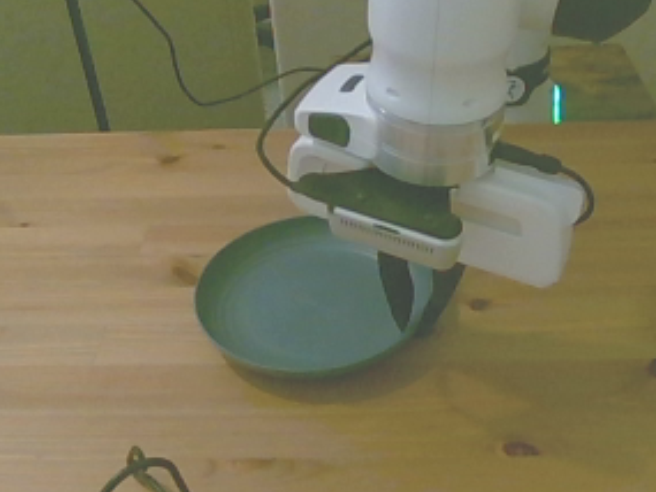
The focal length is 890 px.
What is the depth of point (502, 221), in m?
0.572
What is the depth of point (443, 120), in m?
0.515
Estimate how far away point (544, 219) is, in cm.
55.3
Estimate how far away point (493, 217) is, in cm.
57.3
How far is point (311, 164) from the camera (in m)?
0.610
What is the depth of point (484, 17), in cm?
47.7
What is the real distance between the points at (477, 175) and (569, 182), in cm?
5.7
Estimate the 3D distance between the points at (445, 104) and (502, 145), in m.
0.062
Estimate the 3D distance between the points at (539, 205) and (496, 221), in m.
0.036
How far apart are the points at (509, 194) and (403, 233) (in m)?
0.090
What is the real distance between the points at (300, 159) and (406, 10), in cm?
16.3
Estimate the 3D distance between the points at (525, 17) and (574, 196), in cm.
11.7
